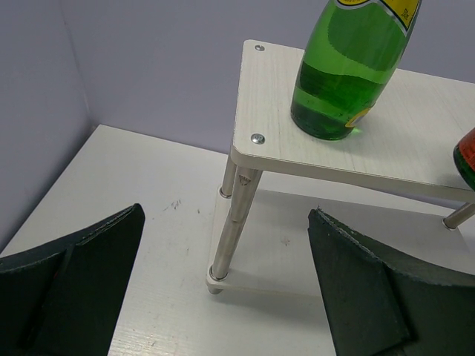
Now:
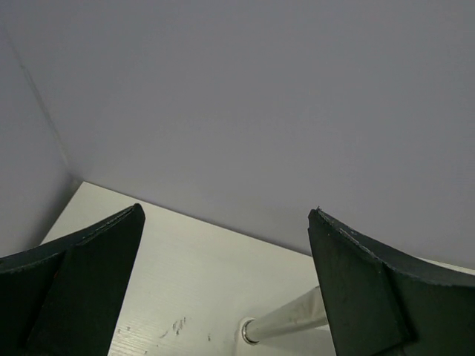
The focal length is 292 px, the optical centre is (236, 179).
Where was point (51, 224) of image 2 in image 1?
[78, 151]
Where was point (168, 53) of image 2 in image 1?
out of view
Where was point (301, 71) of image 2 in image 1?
out of view
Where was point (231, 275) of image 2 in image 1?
[213, 176]
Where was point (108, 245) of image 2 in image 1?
on the gripper
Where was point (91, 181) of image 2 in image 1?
[107, 123]
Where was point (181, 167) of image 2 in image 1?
[169, 92]
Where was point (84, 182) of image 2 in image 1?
[100, 124]
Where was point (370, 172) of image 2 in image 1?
hidden
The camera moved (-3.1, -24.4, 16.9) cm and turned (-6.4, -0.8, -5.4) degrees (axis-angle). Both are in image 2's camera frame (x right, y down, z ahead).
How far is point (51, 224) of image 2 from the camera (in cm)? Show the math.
In image 1: (78, 151)
Lens distortion: small
With the camera's turn undone = (78, 151) rotated by (6.4, 0.8, 5.4) degrees = (85, 103)
Parallax in y = 103 - 224 = -121 px
Pixels from centre = 103 - 179 = -76 px
Depth = (focal length * move down - pixels from centre * move ahead) / parallax = (292 * (-24.4) - (-76) * 16.9) / (-121) = (-7124.8 - (-1284.4)) / (-121) = -5840.4 / (-121) = 48.3 cm
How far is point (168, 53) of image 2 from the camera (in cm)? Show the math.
In image 1: out of view, so can't triangulate
Depth: about 26.9 cm
